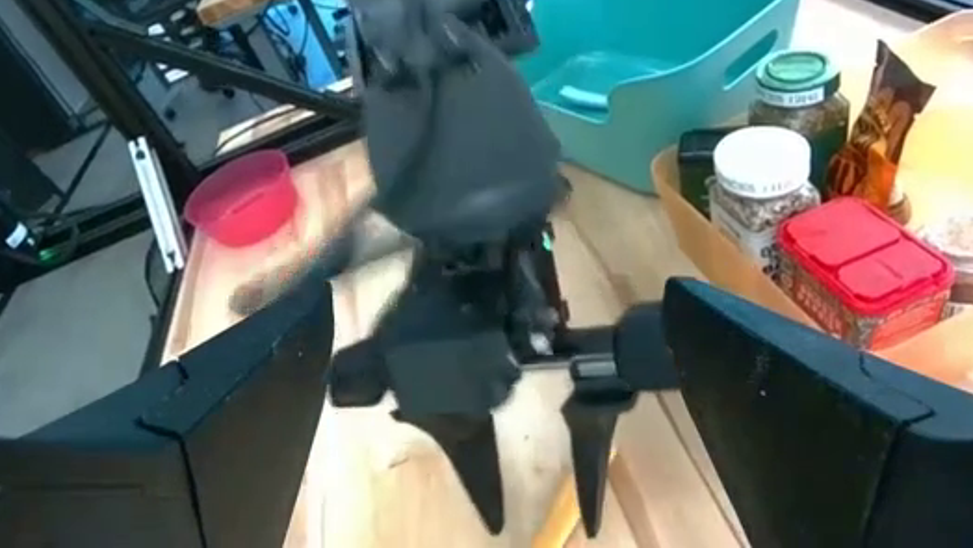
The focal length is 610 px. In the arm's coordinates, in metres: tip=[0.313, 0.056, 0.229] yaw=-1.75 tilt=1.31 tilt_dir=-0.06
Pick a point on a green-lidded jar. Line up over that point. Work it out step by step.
Green-lidded jar: at (801, 103)
Going straight down, the gripper lands: below the picture
Error right in the picture ≈ 0.143 m
Error up in the picture ≈ 0.236 m
Picture right, in the arm's axes = (cos(yaw), sin(yaw)) = (cos(-1.75), sin(-1.75)) = (-0.178, -0.984)
Picture up, in the arm's axes = (-sin(yaw), cos(yaw)) = (0.984, -0.178)
Move = error right * picture right + error up * picture up = 0.143 * (-0.178, -0.984) + 0.236 * (0.984, -0.178) = (0.207, -0.183) m
Target = tip + move = (0.313, 0.056) + (0.207, -0.183) = (0.520, -0.127) m
Distance to move = sqrt(0.207^2 + (-0.183)^2) = 0.276 m
Lined up before the move (within 0.02 m)? 0.276 >= 0.02, so no
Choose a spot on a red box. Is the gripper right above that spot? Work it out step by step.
Red box: at (868, 277)
Going straight down, the gripper lands: below the picture
Error right in the picture ≈ 0.119 m
Error up in the picture ≈ 0.118 m
Picture right, in the arm's axes = (cos(yaw), sin(yaw)) = (cos(-1.75), sin(-1.75)) = (-0.178, -0.984)
Picture up, in the arm's axes = (-sin(yaw), cos(yaw)) = (0.984, -0.178)
Move = error right * picture right + error up * picture up = 0.119 * (-0.178, -0.984) + 0.118 * (0.984, -0.178) = (0.095, -0.138) m
Target = tip + move = (0.313, 0.056) + (0.095, -0.138) = (0.408, -0.082) m
Distance to move = sqrt(0.095^2 + (-0.138)^2) = 0.168 m
Lined up (within 0.02 m)? 0.168 >= 0.02, so no
